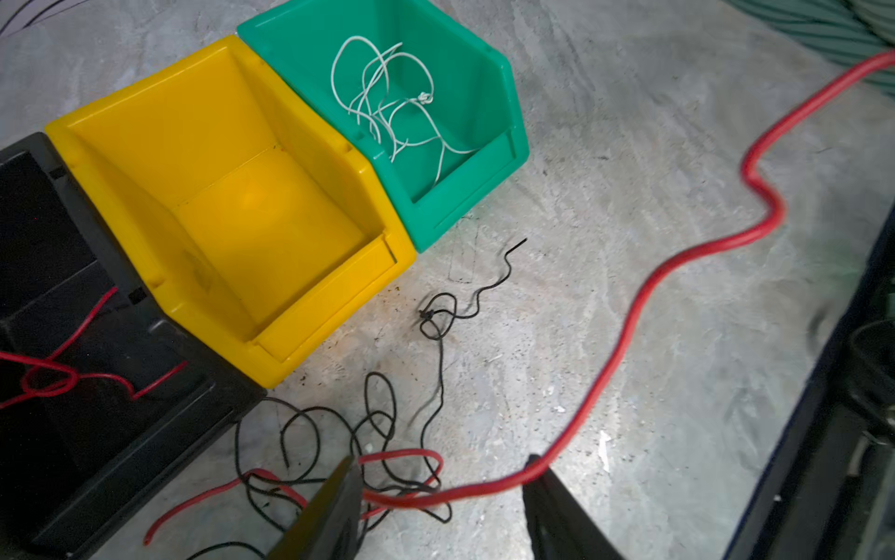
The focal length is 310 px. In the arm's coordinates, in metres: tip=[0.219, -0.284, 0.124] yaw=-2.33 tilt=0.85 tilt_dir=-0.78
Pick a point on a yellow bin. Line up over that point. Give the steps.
Yellow bin: at (240, 201)
Spot straight below the gripper: (432, 447)
Offset right in the picture ≈ -0.154 m
Offset up in the picture ≈ 0.168 m
Picture right, in the arm's axes = (cos(yaw), sin(yaw)) = (cos(-2.33), sin(-2.33)) = (-0.688, -0.725)
Picture up, in the arm's axes = (-sin(yaw), cos(yaw)) = (0.725, -0.688)
Move = offset right × picture right + offset up × picture up = -0.154 × (-0.688, -0.725) + 0.168 × (0.725, -0.688) = (0.228, -0.004) m
Target = tip + move = (0.219, -0.284) + (0.228, -0.004) = (0.447, -0.288) m
Distance to move = √(0.228² + (-0.004)²) = 0.228 m
Already lined up (within 0.02 m)? 0.228 ≥ 0.02, so no
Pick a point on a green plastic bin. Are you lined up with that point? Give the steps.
Green plastic bin: at (296, 36)
Spot straight below the gripper: (432, 447)
Offset right in the picture ≈ -0.101 m
Offset up in the picture ≈ 0.258 m
Picture right, in the arm's axes = (cos(yaw), sin(yaw)) = (cos(-2.33), sin(-2.33)) = (-0.688, -0.725)
Picture up, in the arm's axes = (-sin(yaw), cos(yaw)) = (0.725, -0.688)
Move = offset right × picture right + offset up × picture up = -0.101 × (-0.688, -0.725) + 0.258 × (0.725, -0.688) = (0.257, -0.104) m
Target = tip + move = (0.219, -0.284) + (0.257, -0.104) = (0.476, -0.388) m
Distance to move = √(0.257² + (-0.104)²) = 0.277 m
Lined up (within 0.02 m)? 0.277 ≥ 0.02, so no
